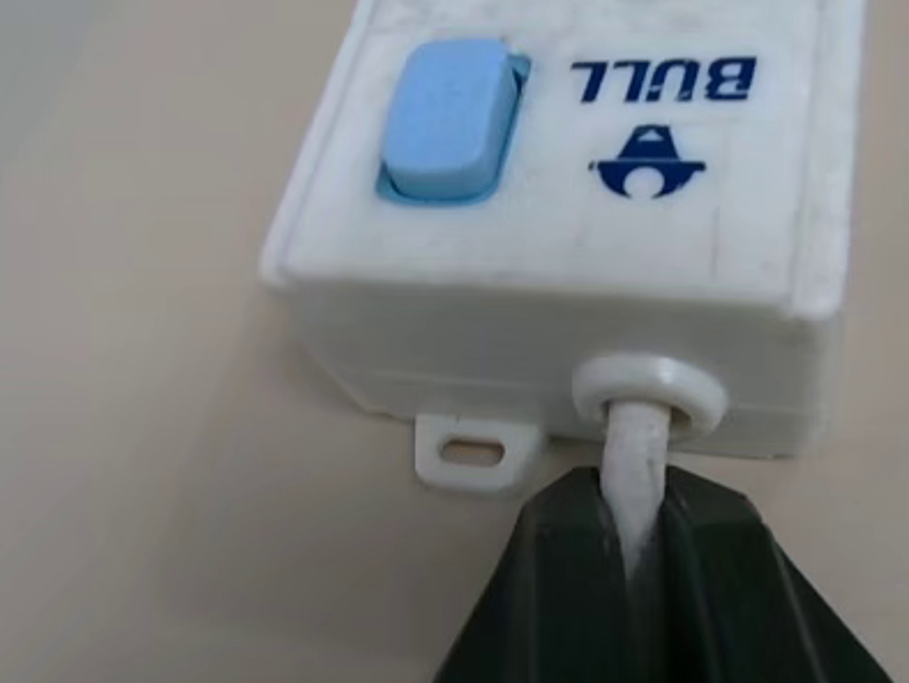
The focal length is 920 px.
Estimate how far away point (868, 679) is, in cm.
6.6
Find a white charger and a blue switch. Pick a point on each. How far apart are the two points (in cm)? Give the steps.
White charger: at (564, 206), depth ≈ 9.0 cm
Blue switch: at (451, 118), depth ≈ 9.2 cm
Gap in the image plane ≈ 1.5 cm
Depth gap = 9.2 - 9.0 = 0.2 cm
Straight-line distance = sqrt(gap in the image plane^2 + depth gap^2) = sqrt(1.5^2 + 0.2^2) = 1.5 cm
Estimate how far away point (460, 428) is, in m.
0.111
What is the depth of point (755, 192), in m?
0.087
